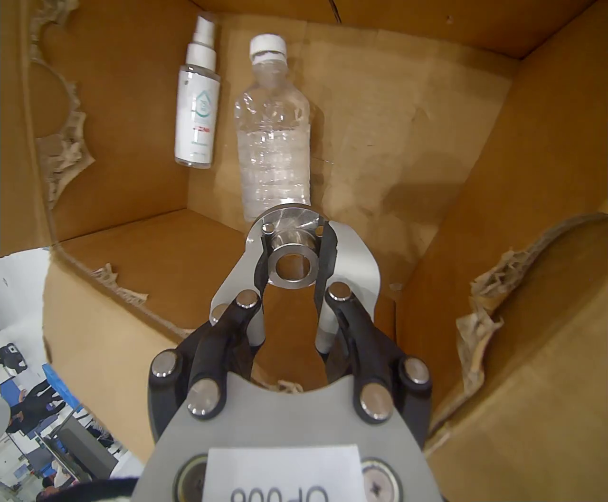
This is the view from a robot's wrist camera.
If you measured the white spray bottle with a tape, what would you get along its longest side?
Options: 10.1 centimetres | 21.9 centimetres | 14.9 centimetres
-> 14.9 centimetres
